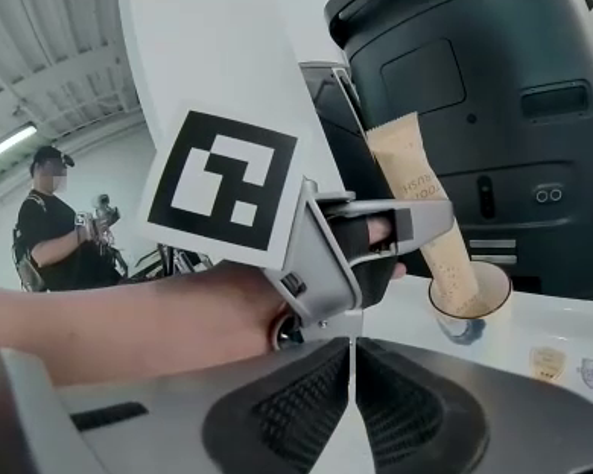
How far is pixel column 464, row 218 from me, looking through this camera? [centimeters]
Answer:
around 38.8 centimetres
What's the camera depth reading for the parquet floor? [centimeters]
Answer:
This photo doesn't show any parquet floor.
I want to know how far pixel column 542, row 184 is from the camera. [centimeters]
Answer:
around 24.3 centimetres
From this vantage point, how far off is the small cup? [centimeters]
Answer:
around 16.3 centimetres
